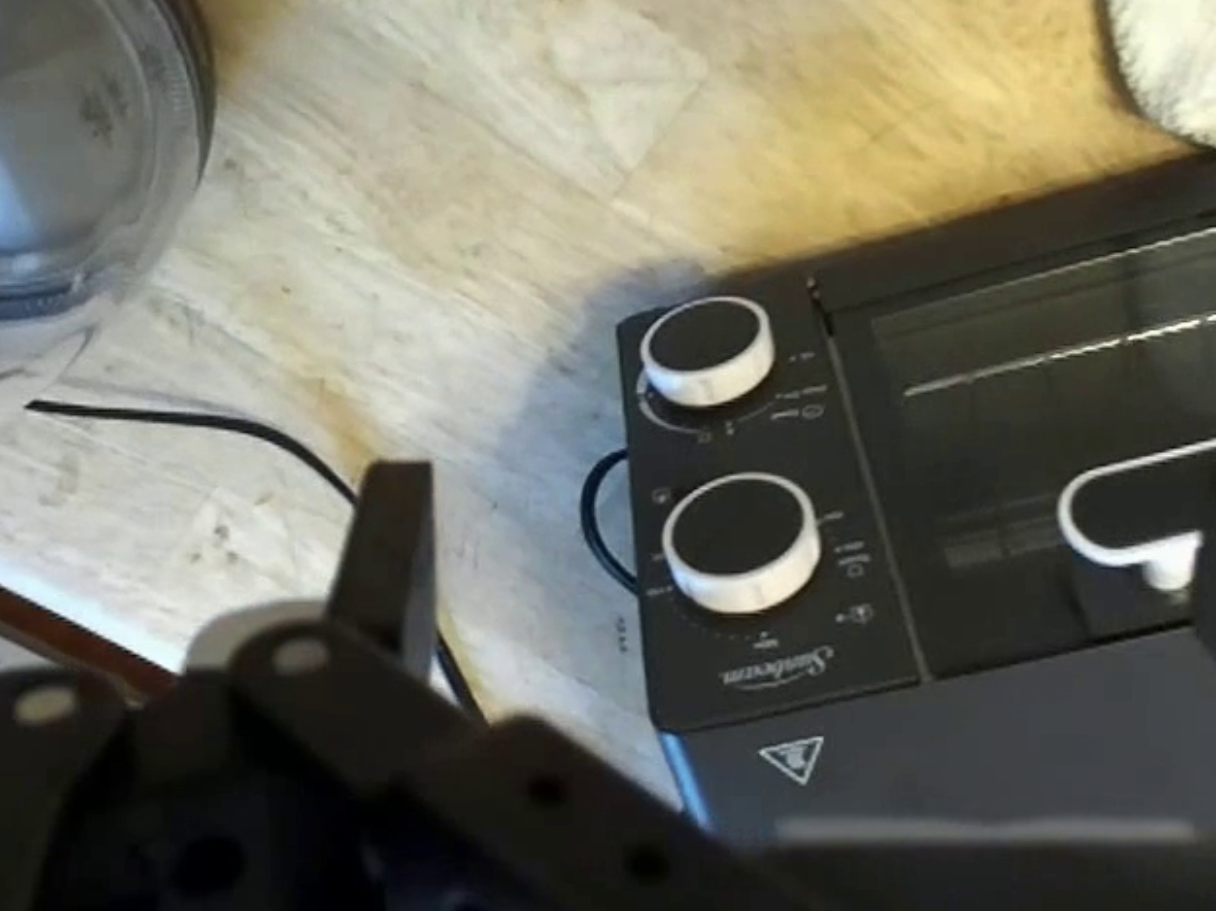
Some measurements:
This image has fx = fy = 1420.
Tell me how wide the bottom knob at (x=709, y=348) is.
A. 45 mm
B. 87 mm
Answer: A
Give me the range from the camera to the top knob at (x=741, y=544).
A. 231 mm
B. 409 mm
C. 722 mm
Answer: B
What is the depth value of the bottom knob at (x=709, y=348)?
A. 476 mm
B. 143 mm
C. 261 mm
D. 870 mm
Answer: A
